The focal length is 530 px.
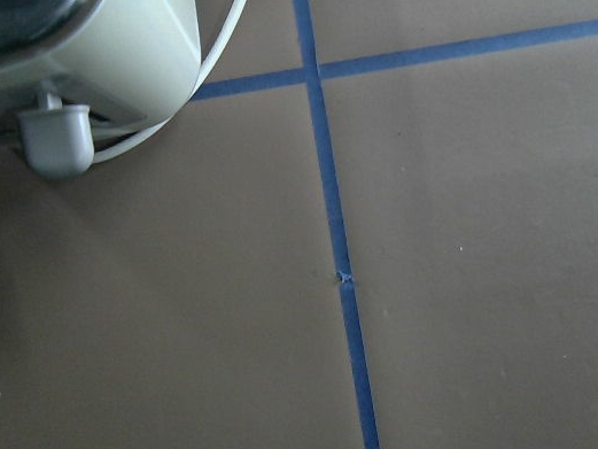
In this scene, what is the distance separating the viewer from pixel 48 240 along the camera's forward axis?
0.341 m

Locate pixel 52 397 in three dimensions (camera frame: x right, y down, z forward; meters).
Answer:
(-0.162, 0.114, 0.344)

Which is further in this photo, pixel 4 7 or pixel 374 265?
pixel 374 265

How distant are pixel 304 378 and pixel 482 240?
145 millimetres

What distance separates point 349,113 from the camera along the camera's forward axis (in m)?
0.341

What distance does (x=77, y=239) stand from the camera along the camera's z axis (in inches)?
13.43

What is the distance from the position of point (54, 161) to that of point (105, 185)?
13.7cm

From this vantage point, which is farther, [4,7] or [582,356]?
[582,356]

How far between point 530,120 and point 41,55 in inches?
11.23

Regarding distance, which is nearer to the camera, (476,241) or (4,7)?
(4,7)

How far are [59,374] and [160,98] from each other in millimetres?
196

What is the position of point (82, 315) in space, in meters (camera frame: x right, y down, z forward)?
(-0.141, 0.059, 0.343)

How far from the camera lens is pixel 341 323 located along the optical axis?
34.5 centimetres

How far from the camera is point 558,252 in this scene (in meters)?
0.344

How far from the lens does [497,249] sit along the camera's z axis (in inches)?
13.54

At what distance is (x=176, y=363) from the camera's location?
13.55 inches

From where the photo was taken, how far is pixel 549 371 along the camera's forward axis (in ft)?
1.137

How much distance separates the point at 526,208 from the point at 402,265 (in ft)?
0.284

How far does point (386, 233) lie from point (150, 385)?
0.597 feet

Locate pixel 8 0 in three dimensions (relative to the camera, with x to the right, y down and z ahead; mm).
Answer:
(-89, -68, 163)

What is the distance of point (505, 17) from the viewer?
13.37 inches
